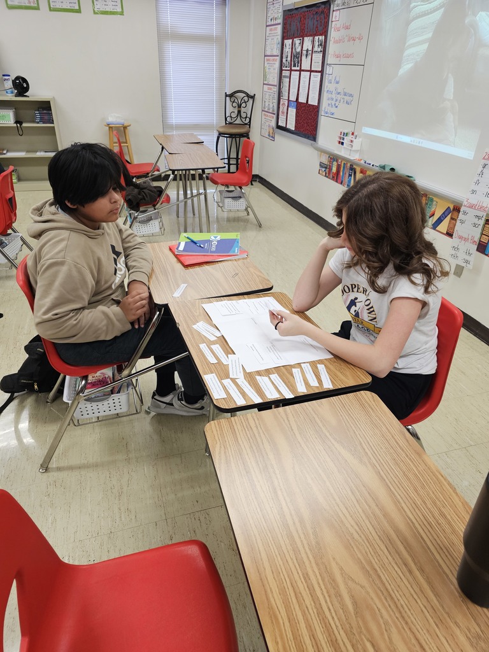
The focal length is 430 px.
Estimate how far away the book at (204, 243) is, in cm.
202.5
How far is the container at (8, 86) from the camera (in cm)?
504.9
